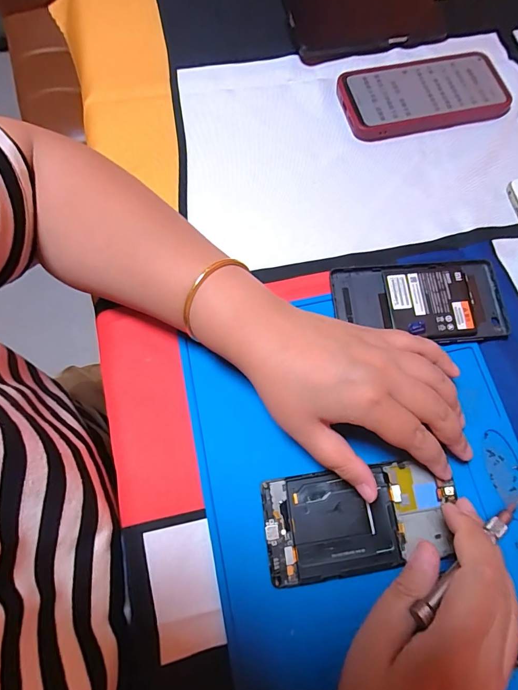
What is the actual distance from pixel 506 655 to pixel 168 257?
296mm

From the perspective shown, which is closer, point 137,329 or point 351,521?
point 351,521

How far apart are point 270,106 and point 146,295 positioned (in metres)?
0.249

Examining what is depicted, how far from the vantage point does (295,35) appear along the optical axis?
423mm

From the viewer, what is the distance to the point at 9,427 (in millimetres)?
216

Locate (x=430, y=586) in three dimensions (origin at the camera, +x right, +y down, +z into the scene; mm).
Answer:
(92, 129, 190)

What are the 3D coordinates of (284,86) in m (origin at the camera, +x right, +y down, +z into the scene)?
(0.029, -0.260, 0.394)

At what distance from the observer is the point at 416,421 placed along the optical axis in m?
0.225

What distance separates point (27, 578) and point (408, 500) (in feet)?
0.781

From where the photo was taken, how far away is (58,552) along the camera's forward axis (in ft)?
0.794

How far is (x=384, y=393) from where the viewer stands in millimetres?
220

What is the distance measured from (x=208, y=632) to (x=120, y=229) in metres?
0.269

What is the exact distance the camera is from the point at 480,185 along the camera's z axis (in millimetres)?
339

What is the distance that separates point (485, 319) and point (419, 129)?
20.3 centimetres

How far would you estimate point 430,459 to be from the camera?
0.231 m

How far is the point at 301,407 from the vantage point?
23.1 cm

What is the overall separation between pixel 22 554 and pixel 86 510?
3.8 centimetres

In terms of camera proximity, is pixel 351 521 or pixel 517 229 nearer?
pixel 351 521

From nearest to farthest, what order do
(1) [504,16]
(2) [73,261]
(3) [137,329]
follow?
(2) [73,261], (3) [137,329], (1) [504,16]

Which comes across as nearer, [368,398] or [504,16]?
[368,398]

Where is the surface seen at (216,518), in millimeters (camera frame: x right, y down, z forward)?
(-28, 119, 259)

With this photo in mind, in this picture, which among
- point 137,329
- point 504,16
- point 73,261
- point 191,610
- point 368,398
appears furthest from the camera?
point 504,16

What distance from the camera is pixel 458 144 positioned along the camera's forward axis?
14.07 inches
